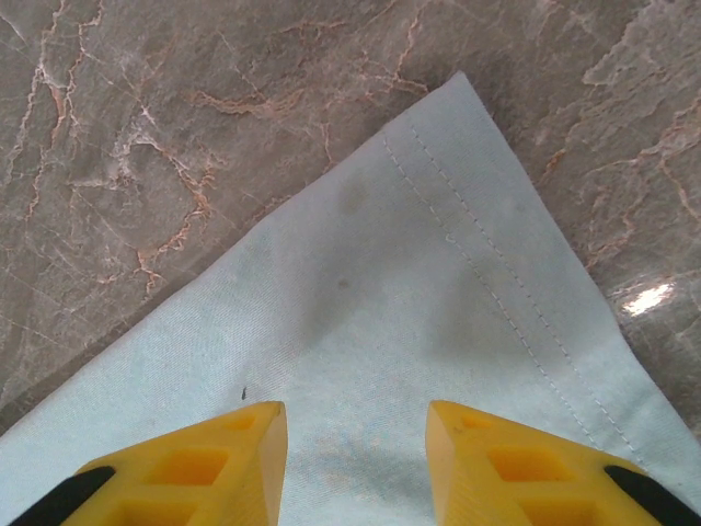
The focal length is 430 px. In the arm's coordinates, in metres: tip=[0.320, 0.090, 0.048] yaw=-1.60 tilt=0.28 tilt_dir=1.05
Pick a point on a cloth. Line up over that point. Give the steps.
Cloth: at (417, 279)
Spot straight below the gripper: (379, 360)
Offset right in the image ≈ 0.009 m
Offset up in the image ≈ 0.023 m
Image right, in the arm's axes = (cos(yaw), sin(yaw)) = (cos(-1.60), sin(-1.60)) = (-0.029, -1.000)
Image up, in the arm's axes = (-sin(yaw), cos(yaw)) = (1.000, -0.029)
Move = offset right · image right + offset up · image up = 0.009 · (-0.029, -1.000) + 0.023 · (1.000, -0.029) = (0.023, -0.010) m
Goal = tip + move = (0.320, 0.090) + (0.023, -0.010) = (0.343, 0.080) m
Length of the move = √(0.023² + (-0.010)²) = 0.025 m
Lined up before moving (within 0.02 m)? 0.025 ≥ 0.02, so no
